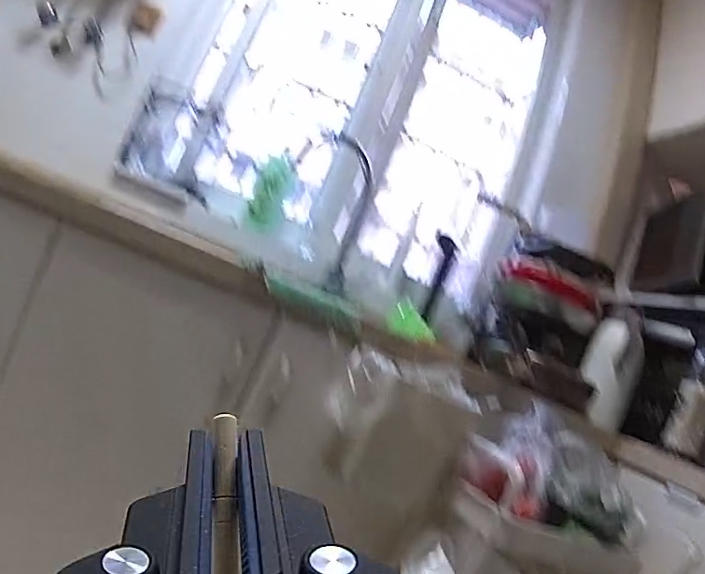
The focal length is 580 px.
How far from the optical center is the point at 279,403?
89.6 centimetres

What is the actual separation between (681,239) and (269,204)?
1.12 m

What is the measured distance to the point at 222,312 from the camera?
87.9 cm

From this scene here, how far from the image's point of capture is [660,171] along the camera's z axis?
1.75 meters

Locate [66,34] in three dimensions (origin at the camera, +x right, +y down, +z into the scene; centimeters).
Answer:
(-73.2, -69.7, 130.6)

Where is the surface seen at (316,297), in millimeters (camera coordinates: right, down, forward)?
(-57, 17, 907)

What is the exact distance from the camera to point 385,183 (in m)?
1.69

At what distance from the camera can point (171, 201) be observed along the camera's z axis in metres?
1.41

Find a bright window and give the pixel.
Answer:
[407,86]

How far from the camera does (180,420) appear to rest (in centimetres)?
86.2

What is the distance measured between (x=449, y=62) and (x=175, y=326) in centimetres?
136.0

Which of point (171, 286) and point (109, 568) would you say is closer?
point (109, 568)

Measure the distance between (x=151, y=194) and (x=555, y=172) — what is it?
1.20 meters

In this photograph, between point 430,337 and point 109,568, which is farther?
point 430,337

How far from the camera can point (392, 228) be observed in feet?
5.51

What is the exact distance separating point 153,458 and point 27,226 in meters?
0.43

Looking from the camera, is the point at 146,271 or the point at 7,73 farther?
the point at 7,73

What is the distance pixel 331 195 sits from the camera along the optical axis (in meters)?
1.60
